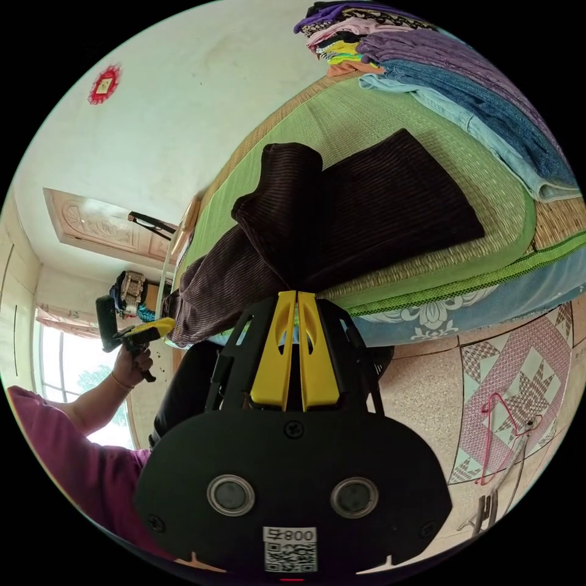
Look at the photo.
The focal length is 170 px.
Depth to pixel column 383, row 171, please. approximately 207 millimeters
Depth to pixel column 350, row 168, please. approximately 250 millimeters
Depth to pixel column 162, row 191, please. approximately 1091 millimeters
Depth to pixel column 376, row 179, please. approximately 216 millimeters
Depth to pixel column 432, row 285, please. approximately 169 millimeters
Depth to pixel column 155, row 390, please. approximately 2721 millimeters
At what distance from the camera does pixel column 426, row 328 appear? approximately 201 millimeters
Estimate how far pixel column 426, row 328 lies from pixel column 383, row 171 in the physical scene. approximately 248 millimeters
